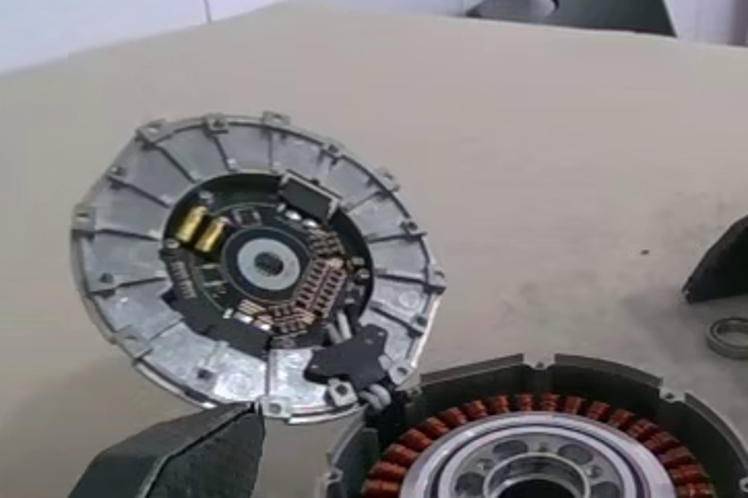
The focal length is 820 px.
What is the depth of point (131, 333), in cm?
15.6
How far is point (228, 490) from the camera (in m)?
0.09
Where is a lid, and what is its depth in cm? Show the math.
Pixel: (261, 269)
Opposite edges: (99, 182), (418, 356)
Size in pixels = √((418 − 99)² + (356 − 182)²) = 363 px
Physical size ≈ 7.5 cm
Distance = focal length × physical size ÷ size in pixels = 820 × 7.5 ÷ 363 = 16.9 cm
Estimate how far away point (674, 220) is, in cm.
32.9
